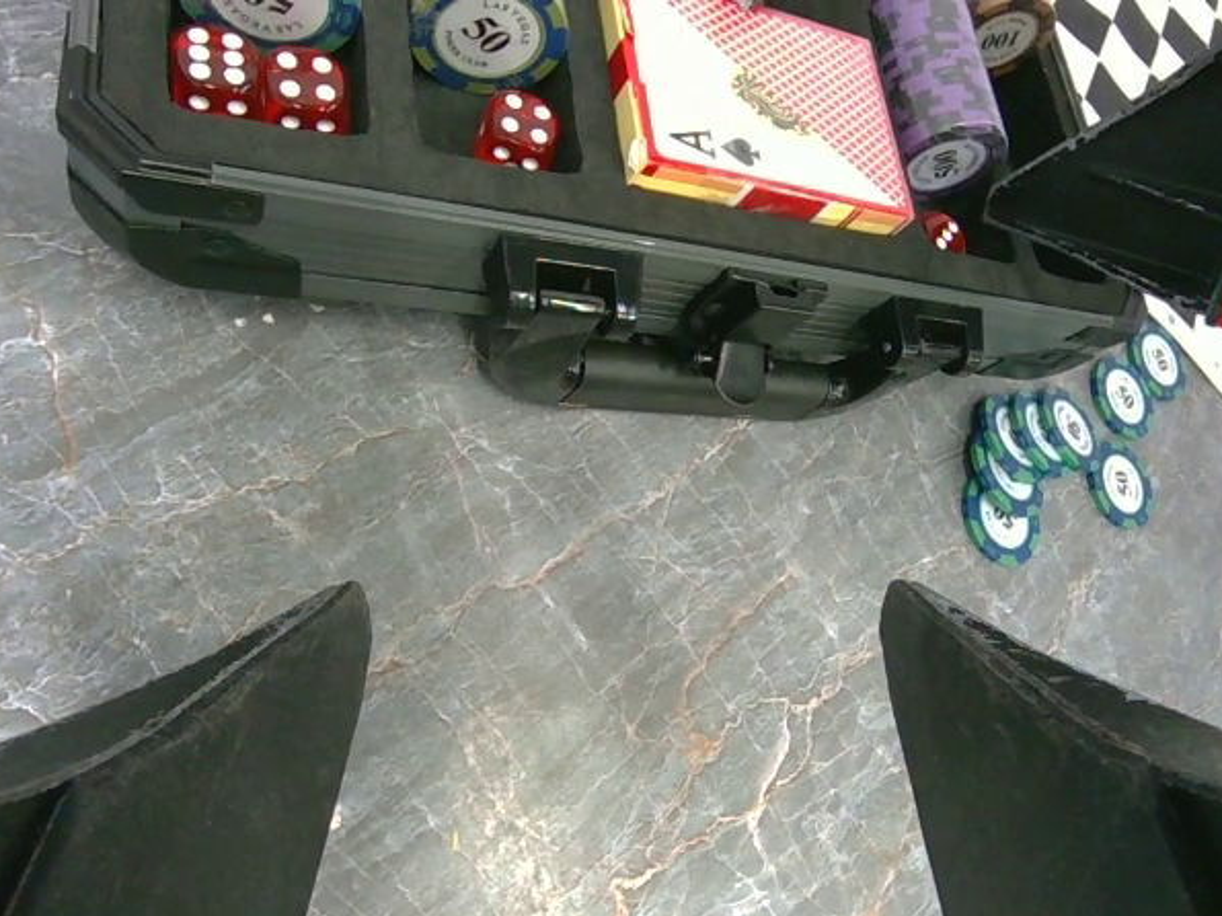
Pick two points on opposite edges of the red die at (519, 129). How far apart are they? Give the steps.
Real size ≈ 1.9 cm
Edges: (482, 120), (556, 138)
Size in the image = √((556 − 482)² + (138 − 120)²) = 76 px
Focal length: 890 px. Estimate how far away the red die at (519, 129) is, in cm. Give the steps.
Distance = focal length × real size / size in the image = 890 × 1.9 / 76 = 22.2 cm
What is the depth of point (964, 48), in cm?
28.2
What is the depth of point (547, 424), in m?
0.270
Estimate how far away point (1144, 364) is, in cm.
42.0
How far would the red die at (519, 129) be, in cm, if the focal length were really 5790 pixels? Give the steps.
Distance = focal length × real size / size in the image = 5790 × 1.9 / 76 = 144.8 cm
